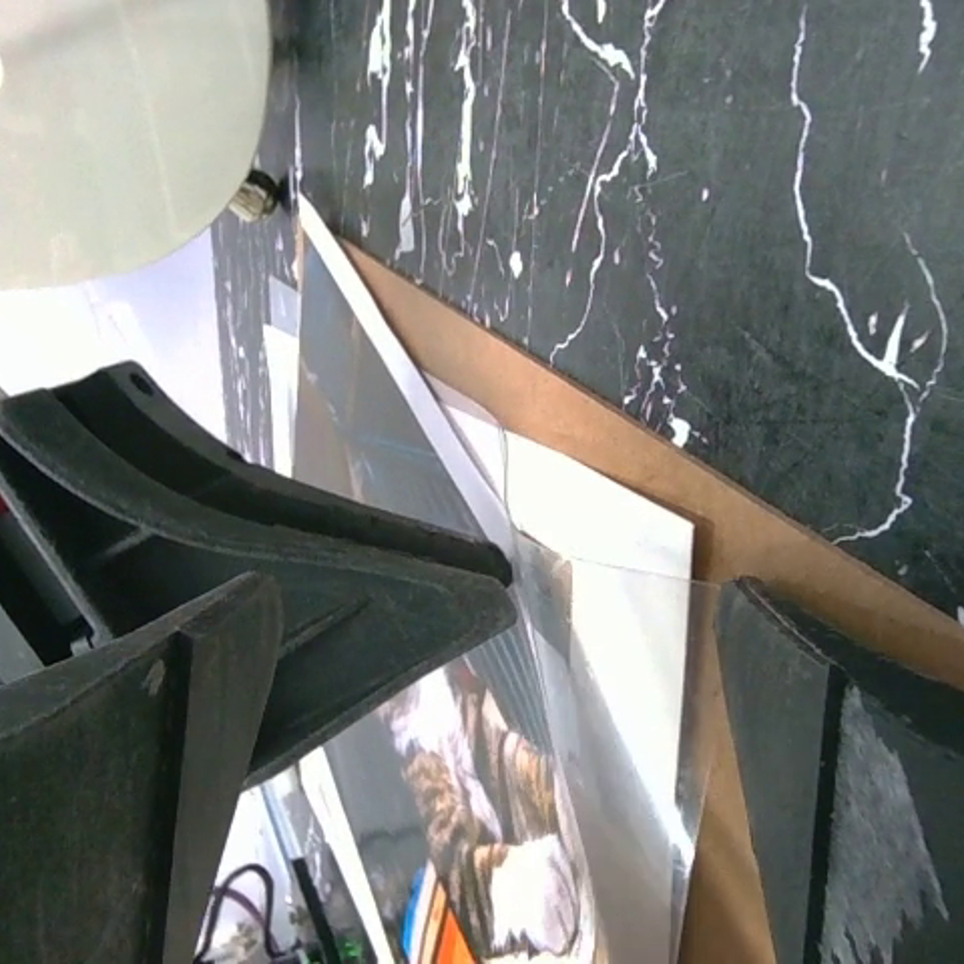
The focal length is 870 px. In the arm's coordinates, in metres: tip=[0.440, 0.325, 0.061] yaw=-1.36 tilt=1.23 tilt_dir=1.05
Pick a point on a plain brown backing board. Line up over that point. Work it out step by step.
Plain brown backing board: at (752, 543)
Where the gripper would land: (683, 564)
Offset right in the image ≈ 0.017 m
Offset up in the image ≈ 0.009 m
Image right, in the arm's axes = (cos(yaw), sin(yaw)) = (cos(-1.36), sin(-1.36)) = (0.209, -0.978)
Image up, in the arm's axes = (-sin(yaw), cos(yaw)) = (0.978, 0.209)
Move = offset right × image right + offset up × image up = 0.017 × (0.209, -0.978) + 0.009 × (0.978, 0.209) = (0.012, -0.015) m
Target = tip + move = (0.440, 0.325) + (0.012, -0.015) = (0.452, 0.310) m
Length of the move = √(0.012² + (-0.015)²) = 0.019 m
Lined up before moving (within 0.02 m)? 0.019 < 0.02, so yes
